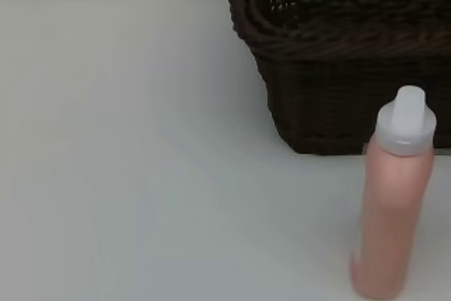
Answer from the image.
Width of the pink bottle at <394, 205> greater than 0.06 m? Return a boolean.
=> false
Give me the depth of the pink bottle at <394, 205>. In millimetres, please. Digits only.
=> 411
